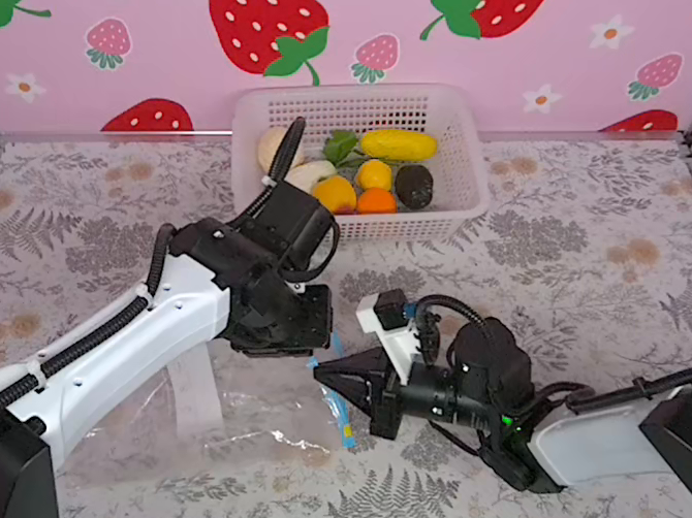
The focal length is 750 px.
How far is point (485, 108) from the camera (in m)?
1.149
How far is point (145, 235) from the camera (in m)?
1.115
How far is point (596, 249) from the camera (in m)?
1.104
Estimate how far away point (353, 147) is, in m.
1.191
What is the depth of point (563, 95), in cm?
121.8
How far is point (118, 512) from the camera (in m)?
0.864
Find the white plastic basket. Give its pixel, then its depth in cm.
(448, 111), 115.0 cm
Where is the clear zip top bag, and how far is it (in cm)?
(248, 415), 93.8 cm
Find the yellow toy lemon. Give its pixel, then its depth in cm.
(374, 175), 113.0 cm
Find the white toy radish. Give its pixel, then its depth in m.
(306, 175), 1.126 m
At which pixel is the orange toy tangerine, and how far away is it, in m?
(374, 199), 1.110 m
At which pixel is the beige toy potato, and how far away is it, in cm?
(268, 143), 115.8 cm
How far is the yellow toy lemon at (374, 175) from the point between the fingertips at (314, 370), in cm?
38.5
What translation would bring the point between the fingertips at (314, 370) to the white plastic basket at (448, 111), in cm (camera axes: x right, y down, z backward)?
21.0, -32.8, -31.5
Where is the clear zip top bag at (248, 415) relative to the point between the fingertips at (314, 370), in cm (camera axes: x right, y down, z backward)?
-8.1, 7.7, -10.3
